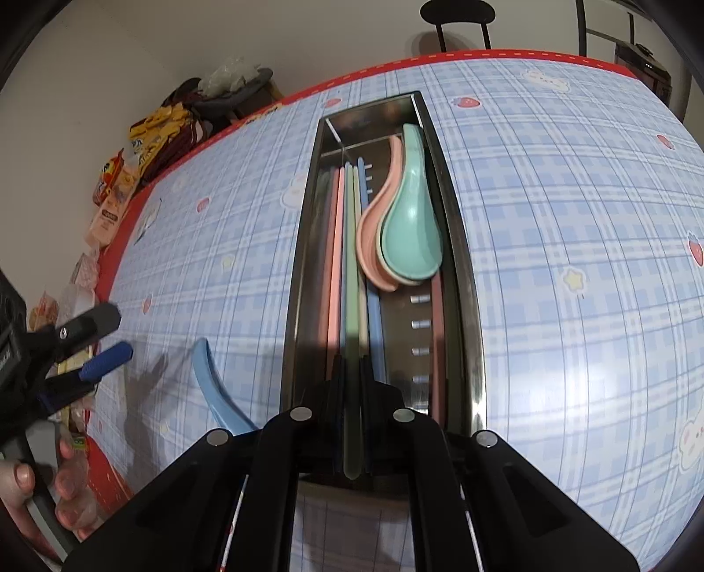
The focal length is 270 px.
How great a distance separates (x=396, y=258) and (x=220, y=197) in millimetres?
275

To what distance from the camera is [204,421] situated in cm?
19.0

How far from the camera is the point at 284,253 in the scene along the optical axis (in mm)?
220

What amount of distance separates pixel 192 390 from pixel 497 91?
438 mm

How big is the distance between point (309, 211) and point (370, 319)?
79 mm

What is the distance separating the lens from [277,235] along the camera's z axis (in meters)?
0.232

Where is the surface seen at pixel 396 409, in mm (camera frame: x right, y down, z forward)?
(14, 36, 78)

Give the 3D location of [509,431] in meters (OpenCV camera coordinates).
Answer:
(0.085, 0.074, 0.112)

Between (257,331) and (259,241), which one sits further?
(259,241)

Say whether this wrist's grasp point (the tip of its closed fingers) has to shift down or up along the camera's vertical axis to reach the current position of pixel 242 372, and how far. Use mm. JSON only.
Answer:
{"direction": "down", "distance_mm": 26}

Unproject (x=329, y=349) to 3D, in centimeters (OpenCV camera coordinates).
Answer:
(-1.3, 3.4, 16.1)

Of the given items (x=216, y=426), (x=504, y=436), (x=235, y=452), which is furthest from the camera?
(x=216, y=426)

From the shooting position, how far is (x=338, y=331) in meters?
0.166

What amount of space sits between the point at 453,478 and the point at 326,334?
12.3cm

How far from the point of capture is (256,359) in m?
0.191

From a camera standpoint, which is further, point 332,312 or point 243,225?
point 243,225

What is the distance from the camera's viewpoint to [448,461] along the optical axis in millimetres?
53

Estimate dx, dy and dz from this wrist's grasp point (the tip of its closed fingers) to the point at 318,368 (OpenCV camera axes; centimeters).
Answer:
(-1.9, 0.7, 2.1)

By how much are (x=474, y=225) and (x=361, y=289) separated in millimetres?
88

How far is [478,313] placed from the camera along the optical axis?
10.6 centimetres

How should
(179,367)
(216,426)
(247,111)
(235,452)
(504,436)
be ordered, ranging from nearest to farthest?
(235,452) < (504,436) < (216,426) < (179,367) < (247,111)

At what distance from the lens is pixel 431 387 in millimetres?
137

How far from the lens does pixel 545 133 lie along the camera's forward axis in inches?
6.43

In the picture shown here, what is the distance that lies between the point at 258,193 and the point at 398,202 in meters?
0.177

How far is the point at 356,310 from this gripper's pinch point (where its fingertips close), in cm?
4.5

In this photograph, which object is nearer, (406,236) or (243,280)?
(406,236)

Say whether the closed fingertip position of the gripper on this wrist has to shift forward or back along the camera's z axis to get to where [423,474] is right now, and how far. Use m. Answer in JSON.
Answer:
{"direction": "back", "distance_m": 0.079}
